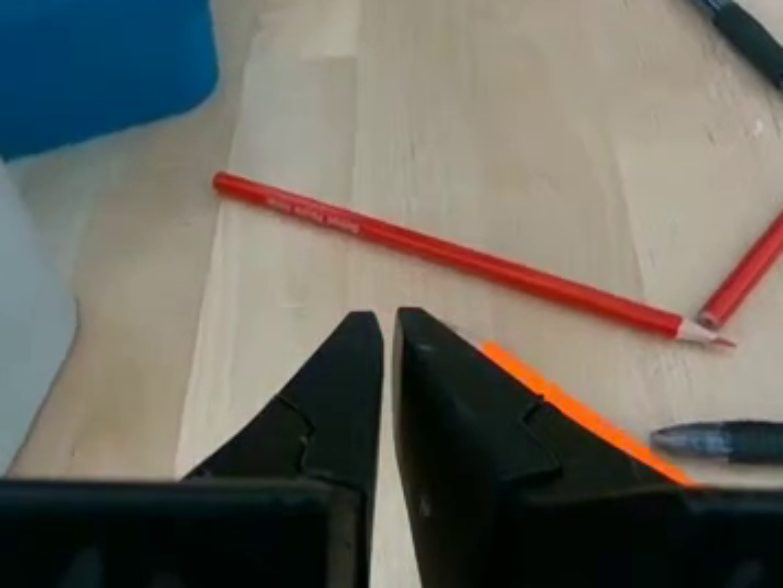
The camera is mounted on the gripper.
Operator: the move, not forward, that aims the claw at the black pen at (766,55)?
Options: 156 mm left / 22 mm down | 156 mm right / 22 mm down | 156 mm left / 22 mm up | 156 mm right / 22 mm up
Robot: 156 mm right / 22 mm up
Operator: Report the distance the thin red pencil at (733,290) lies ahead of the fingertips along the gripper's heading.
Options: 97 mm | 162 mm
Robot: 97 mm
Operator: need to line the fingers up with the thin red pencil at (733,290), which way, left or right?
Options: right | left
Robot: right
Operator: How far is the black pen at (766,55) in front of your fingers, counting only the direction they point?
Options: 112 mm | 173 mm
Robot: 173 mm
